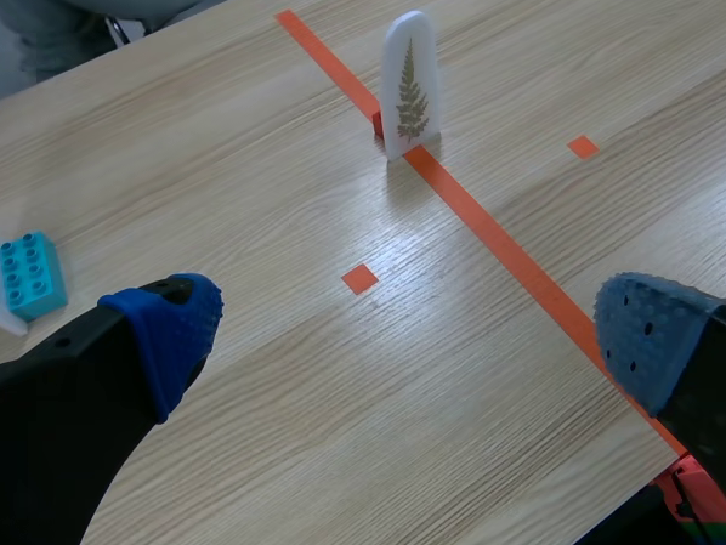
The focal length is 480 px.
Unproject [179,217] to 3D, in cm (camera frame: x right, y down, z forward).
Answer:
(-15.1, -4.5, 39.3)

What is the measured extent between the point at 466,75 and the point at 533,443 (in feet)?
1.056

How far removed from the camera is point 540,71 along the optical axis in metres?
0.430

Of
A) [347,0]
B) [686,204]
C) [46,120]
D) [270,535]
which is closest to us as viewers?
[270,535]

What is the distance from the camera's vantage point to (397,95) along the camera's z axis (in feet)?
1.142

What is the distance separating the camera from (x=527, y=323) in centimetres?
32.1

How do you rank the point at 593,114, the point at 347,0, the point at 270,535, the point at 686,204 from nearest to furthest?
the point at 270,535 < the point at 686,204 < the point at 593,114 < the point at 347,0

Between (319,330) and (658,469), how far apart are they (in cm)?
22.5

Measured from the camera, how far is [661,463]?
10.76 inches

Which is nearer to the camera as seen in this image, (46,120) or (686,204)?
(686,204)

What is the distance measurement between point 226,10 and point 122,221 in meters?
0.276

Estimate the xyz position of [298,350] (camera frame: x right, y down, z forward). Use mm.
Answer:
(-45, 54, 330)

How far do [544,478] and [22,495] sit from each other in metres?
0.277

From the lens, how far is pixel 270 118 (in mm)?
436

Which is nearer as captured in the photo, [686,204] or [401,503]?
[401,503]

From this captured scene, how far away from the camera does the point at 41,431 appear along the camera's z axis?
0.067 meters

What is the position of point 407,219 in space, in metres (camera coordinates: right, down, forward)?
(0.034, -0.041, 0.370)

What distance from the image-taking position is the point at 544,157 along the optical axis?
385 millimetres

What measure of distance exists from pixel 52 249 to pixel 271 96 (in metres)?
0.228

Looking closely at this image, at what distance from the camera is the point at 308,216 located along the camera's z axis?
0.381 m

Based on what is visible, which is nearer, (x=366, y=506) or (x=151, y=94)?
(x=366, y=506)

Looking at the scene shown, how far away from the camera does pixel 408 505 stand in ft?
0.913

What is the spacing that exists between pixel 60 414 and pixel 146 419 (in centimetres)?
2.1
